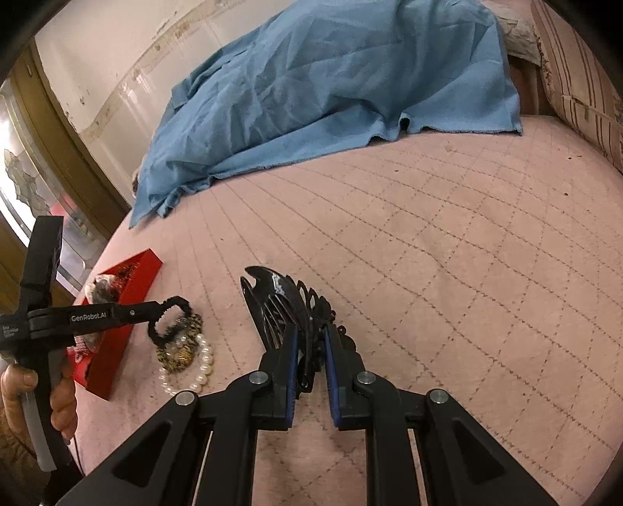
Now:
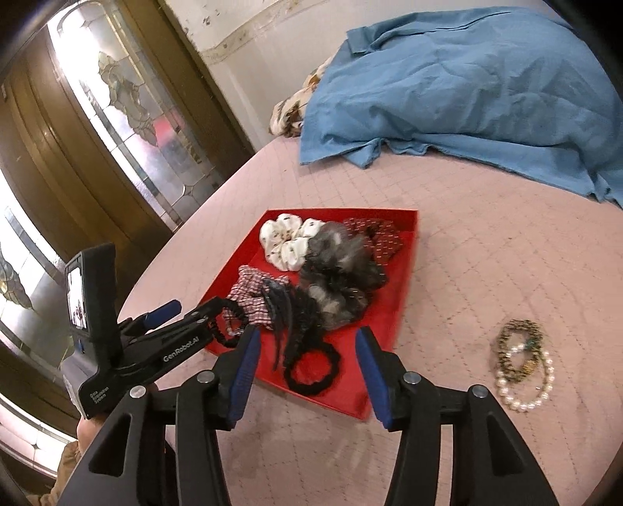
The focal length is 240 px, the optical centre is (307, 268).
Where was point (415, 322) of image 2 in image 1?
[135, 331]
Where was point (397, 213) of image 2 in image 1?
[140, 254]
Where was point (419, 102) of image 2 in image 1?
[194, 143]
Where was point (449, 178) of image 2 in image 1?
[209, 202]
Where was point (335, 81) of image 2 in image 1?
[157, 143]
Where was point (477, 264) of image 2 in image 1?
[182, 275]
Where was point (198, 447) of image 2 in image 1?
on the gripper
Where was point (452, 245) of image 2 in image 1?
[174, 265]
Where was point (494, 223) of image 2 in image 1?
[216, 230]
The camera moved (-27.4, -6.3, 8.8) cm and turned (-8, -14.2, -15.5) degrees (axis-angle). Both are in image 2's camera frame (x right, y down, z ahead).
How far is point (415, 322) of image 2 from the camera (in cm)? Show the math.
Match in image 1: (135, 331)
Lens distortion: too large to triangulate
Depth by eye ~ 21.4 cm
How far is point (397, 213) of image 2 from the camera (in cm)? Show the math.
Match in image 1: (140, 254)
Lens distortion: too large to triangulate
Depth by eye ~ 27.4 cm
